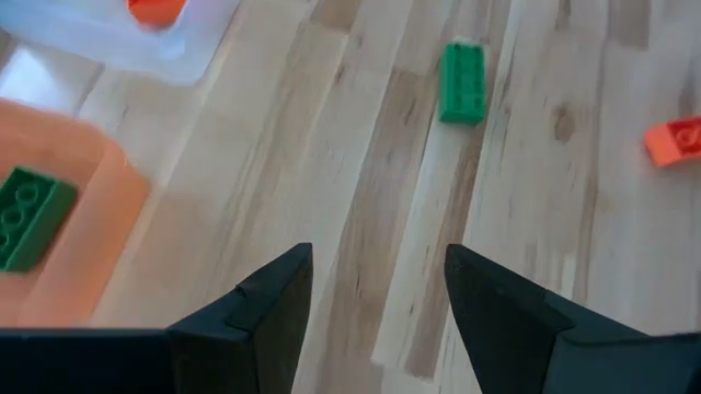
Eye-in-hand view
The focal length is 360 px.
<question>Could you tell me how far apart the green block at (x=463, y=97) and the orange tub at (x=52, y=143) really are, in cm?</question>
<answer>30.7 cm</answer>
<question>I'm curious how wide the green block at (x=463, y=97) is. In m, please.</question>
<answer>0.034 m</answer>
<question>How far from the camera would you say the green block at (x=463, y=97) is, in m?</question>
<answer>0.273 m</answer>
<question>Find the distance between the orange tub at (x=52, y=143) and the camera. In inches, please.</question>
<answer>10.0 in</answer>
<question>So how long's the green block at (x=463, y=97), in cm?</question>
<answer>6.6 cm</answer>
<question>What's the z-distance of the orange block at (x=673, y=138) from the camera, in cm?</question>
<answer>27.1 cm</answer>
